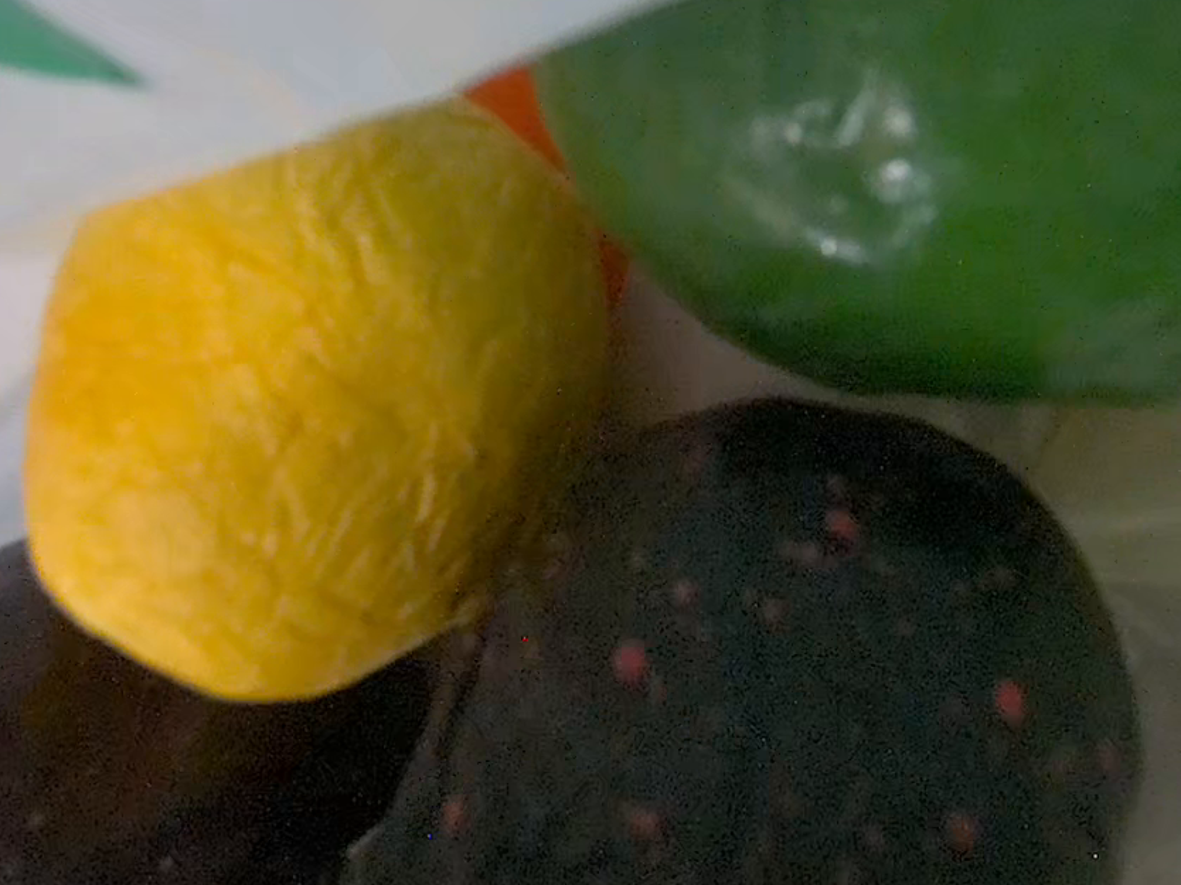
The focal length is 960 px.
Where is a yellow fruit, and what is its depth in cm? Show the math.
Pixel: (320, 381)
Edges: (238, 167), (399, 654)
Apparent span = √((399 − 238)² + (654 − 167)²) = 513 px
True span ≈ 3.9 cm
Distance from the camera = focal length × true span / apparent span = 960 × 3.9 / 513 = 7.3 cm
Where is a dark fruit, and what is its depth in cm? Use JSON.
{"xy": [47, 829], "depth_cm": 8.4}
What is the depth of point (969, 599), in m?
0.071
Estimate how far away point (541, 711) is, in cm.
7.0
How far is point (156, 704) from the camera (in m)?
0.091
